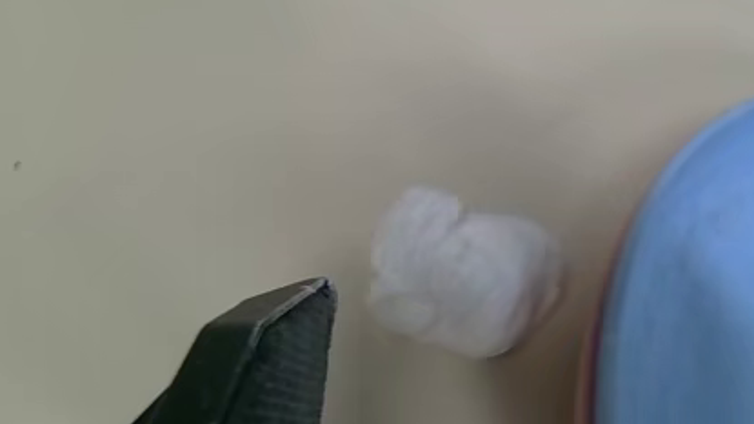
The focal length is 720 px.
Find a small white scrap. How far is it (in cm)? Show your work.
Location: (464, 281)
Edge pixels: (373, 246), (552, 306)
Apparent size = √((552 − 373)² + (306 − 246)²) = 189 px
Real size ≈ 4.0 cm
Depth = focal length × real size / apparent size = 720 × 4.0 / 189 = 15.2 cm
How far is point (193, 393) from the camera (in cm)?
6.6
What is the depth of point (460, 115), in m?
0.177
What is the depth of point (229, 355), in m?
0.071
